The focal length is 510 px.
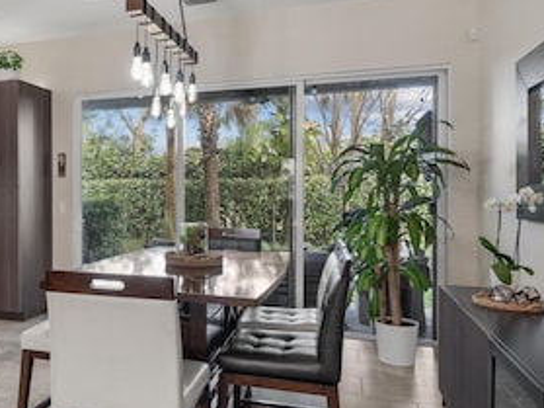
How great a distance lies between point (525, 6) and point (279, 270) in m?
2.06

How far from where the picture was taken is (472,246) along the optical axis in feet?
14.7

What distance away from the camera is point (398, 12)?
4.51m

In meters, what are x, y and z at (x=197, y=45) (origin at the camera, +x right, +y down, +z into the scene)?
(-0.74, -1.51, 4.78)

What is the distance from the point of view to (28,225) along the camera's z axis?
4.66 m

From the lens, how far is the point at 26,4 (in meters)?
4.11

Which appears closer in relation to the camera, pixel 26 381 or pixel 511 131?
pixel 26 381

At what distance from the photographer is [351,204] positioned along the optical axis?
174 inches

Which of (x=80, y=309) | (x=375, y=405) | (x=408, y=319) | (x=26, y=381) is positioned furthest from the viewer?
(x=408, y=319)

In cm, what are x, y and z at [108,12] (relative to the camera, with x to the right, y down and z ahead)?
(-151, -176, 440)

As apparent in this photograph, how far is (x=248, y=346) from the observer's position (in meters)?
2.38

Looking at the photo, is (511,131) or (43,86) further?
(43,86)

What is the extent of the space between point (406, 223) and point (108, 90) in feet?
9.94

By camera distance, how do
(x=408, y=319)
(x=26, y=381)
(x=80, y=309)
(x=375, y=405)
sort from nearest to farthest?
(x=80, y=309) → (x=26, y=381) → (x=375, y=405) → (x=408, y=319)

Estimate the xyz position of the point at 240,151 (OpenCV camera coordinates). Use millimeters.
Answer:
(-341, -495, 4792)

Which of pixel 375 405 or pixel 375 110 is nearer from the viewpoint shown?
pixel 375 405

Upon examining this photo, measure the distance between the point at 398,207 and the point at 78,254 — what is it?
10.1 feet

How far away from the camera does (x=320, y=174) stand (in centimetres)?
468

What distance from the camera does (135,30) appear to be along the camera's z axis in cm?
486

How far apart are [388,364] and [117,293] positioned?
2.97 m

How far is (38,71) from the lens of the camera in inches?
199

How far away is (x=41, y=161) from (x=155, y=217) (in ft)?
4.47

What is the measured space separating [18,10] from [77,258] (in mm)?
2494
